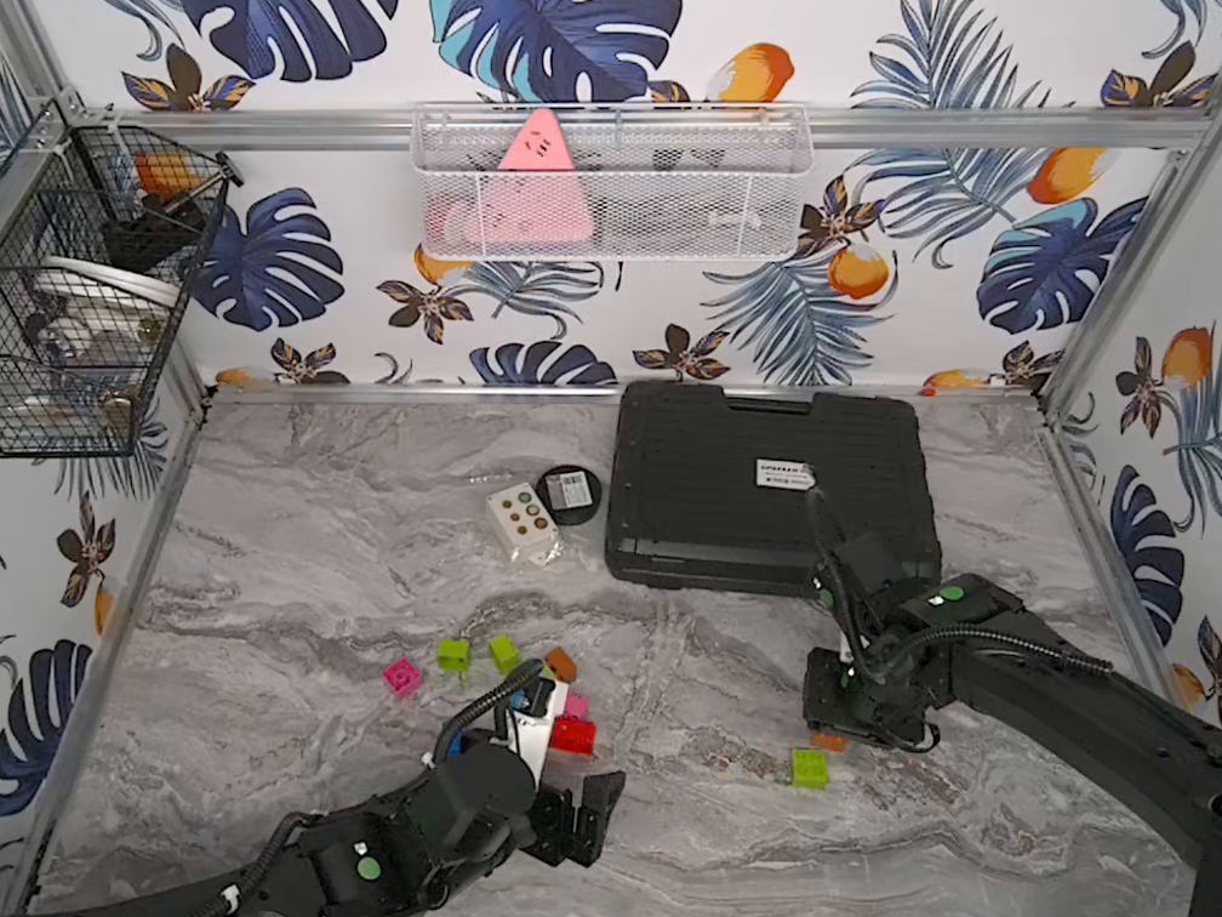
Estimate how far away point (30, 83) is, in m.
0.895
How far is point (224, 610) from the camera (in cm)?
103.4
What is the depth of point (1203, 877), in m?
0.448
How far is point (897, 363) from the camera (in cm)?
125.5
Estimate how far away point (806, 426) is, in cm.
112.4
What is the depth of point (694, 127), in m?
0.934
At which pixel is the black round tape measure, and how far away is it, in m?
(570, 493), 1.108 m
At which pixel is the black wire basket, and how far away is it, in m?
(46, 334), 0.850 m
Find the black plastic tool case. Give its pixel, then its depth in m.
(838, 488), 1.049 m
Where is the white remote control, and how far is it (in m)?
(523, 517), 1.063 m
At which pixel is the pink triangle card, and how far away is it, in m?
(536, 194), 0.925 m
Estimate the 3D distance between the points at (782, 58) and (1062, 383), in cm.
62.0
